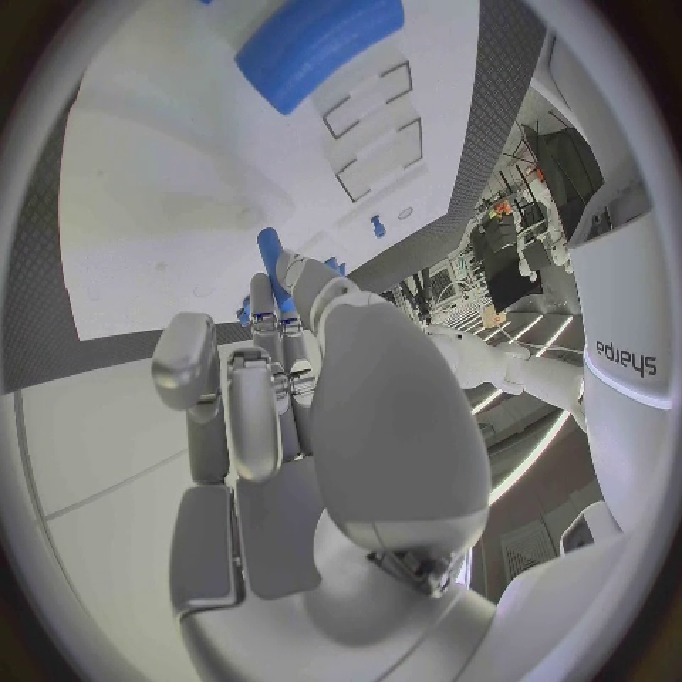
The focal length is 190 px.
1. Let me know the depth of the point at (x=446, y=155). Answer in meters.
0.142
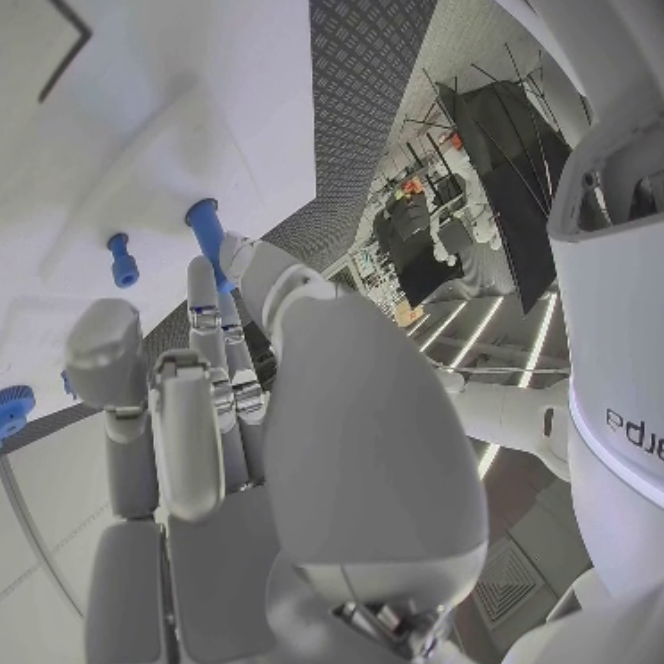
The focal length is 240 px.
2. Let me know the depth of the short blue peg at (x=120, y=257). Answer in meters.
0.082
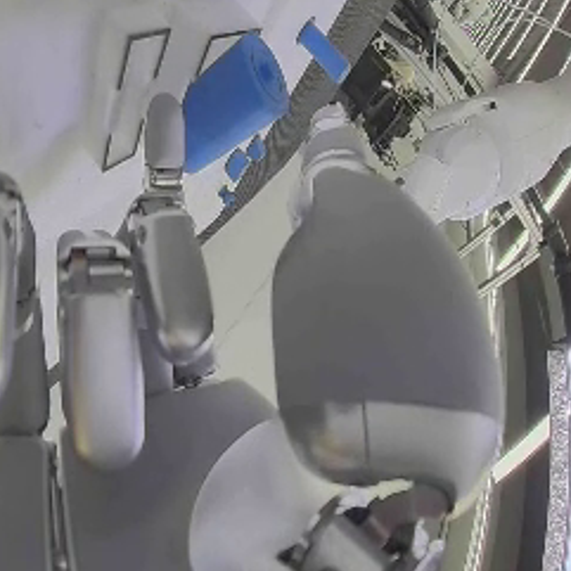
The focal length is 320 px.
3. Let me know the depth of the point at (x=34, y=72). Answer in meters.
0.063
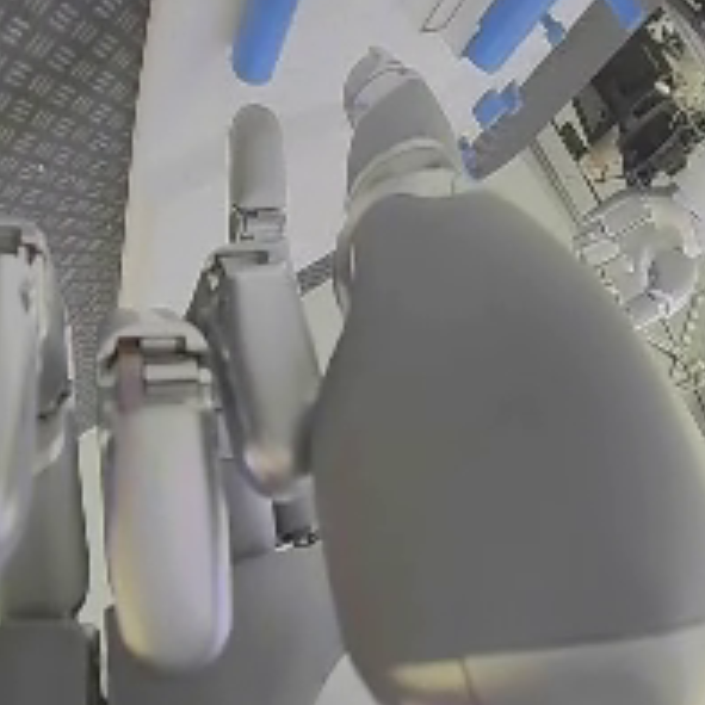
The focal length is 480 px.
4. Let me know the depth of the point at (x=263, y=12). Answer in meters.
0.113
